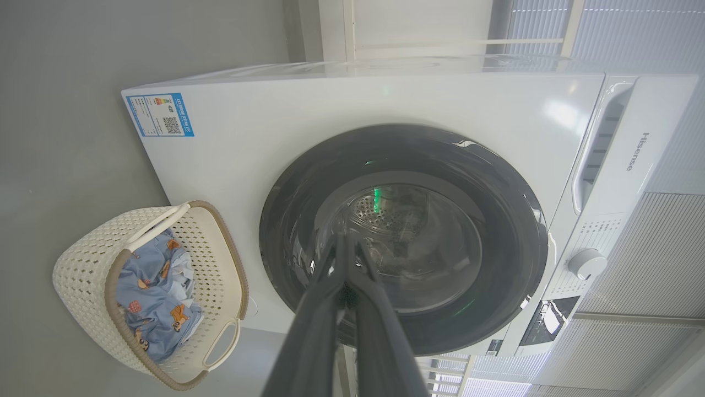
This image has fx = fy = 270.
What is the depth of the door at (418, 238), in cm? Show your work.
Real size: about 42.2 cm
Edges: (273, 186), (538, 281)
Apparent size = sqrt((538 - 273)^2 + (281 - 186)^2) = 282 px
Distance = focal length * real size / apparent size = 270 * 42.2 / 282 = 40.4 cm
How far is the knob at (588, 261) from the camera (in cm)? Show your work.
Real size: about 5.0 cm
Edges: (576, 276), (598, 252)
Apparent size = sqrt((598 - 576)^2 + (276 - 252)^2) = 33 px
Distance = focal length * real size / apparent size = 270 * 5.0 / 33 = 40.9 cm
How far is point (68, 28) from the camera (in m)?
0.323
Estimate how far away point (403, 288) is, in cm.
53.8
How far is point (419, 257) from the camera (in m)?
0.509
